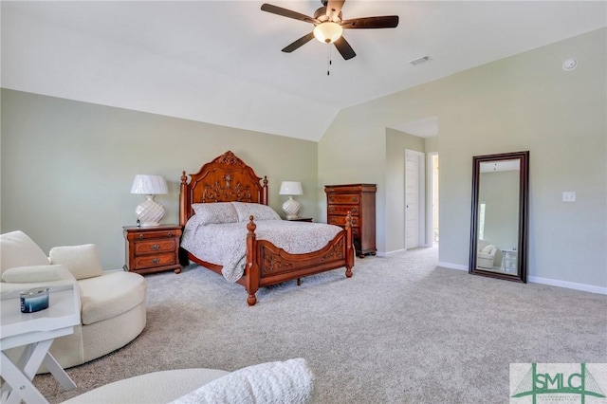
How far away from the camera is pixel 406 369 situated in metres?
1.83

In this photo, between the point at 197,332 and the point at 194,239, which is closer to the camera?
the point at 197,332

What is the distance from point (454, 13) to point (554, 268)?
3.27m

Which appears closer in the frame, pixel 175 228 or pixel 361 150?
pixel 175 228

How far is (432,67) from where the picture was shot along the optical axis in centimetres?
416

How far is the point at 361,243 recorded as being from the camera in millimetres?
5285

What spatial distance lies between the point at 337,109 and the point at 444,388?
5488 millimetres

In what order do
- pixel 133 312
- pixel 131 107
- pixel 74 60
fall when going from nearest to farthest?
pixel 133 312, pixel 74 60, pixel 131 107

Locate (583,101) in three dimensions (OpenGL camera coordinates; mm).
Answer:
(3331, 1200, -3369)

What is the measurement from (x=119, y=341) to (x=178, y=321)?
541 mm

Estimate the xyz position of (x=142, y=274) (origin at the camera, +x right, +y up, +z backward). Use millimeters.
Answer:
(-2262, -1021, -3988)

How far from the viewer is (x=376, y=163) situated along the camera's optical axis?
558 cm

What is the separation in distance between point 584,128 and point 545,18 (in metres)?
1.36

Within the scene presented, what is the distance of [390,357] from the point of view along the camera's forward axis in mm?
1976

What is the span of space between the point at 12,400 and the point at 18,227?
3.24 metres

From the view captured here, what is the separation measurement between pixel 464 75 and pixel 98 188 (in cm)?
563

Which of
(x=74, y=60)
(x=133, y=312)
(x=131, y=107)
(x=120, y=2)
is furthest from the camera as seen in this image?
(x=131, y=107)

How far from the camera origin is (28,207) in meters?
3.59

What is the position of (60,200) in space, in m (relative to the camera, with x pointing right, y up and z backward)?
(-3.23, 0.02, -3.77)

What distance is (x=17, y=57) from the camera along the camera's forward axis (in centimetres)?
326

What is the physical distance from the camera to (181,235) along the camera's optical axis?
4434 millimetres

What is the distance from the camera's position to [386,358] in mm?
1952

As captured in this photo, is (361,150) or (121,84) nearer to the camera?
(121,84)
